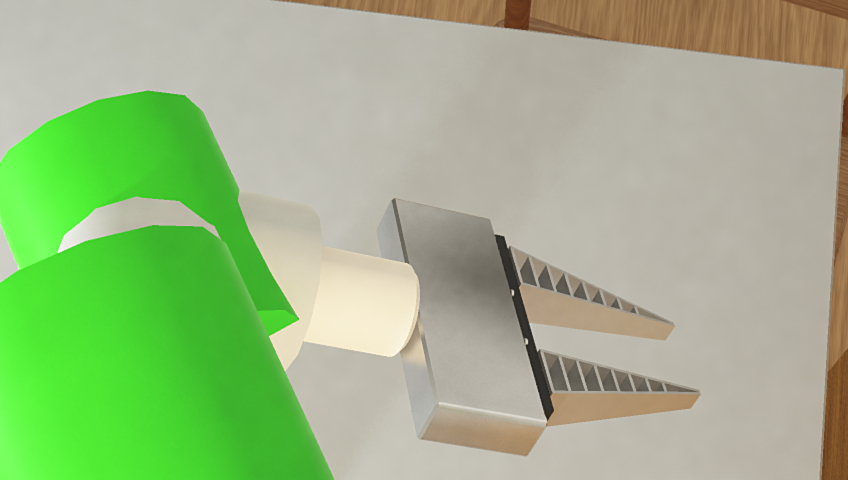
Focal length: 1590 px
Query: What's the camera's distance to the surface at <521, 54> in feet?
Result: The distance between the camera and the surface at <521, 54> comes out to 4.1 ft.
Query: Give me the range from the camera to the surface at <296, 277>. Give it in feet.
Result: The depth at the surface at <296, 277> is 2.3 ft.
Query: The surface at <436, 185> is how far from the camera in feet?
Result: From the lens, the surface at <436, 185> is about 4.0 ft away.
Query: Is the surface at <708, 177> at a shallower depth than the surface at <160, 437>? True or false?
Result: False.
